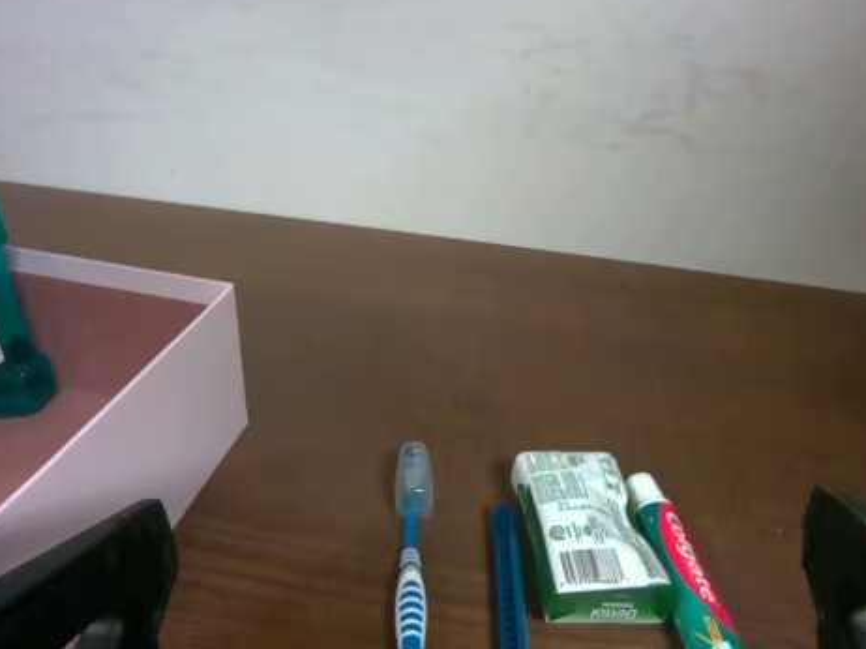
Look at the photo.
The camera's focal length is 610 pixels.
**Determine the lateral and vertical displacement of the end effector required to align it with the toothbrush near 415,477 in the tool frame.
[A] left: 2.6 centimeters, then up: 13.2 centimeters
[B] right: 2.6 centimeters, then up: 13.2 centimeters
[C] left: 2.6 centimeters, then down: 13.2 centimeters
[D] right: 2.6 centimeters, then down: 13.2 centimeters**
C

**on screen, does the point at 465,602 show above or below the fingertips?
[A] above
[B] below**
B

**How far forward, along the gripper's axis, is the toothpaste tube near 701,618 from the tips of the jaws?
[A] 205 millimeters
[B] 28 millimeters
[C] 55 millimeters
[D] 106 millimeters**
D

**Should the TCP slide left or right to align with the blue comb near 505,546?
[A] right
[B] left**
A

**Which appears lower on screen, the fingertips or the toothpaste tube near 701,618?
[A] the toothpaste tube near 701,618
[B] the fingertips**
A

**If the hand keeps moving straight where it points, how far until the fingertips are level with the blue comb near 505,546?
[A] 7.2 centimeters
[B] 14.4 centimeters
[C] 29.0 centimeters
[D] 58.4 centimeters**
B

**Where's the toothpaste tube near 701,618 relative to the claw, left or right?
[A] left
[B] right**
B

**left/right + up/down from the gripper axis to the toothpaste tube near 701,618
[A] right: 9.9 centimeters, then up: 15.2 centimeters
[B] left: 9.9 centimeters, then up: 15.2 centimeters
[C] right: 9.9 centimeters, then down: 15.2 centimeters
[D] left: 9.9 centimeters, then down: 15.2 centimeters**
C

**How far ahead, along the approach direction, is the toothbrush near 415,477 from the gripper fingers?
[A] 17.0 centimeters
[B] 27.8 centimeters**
A

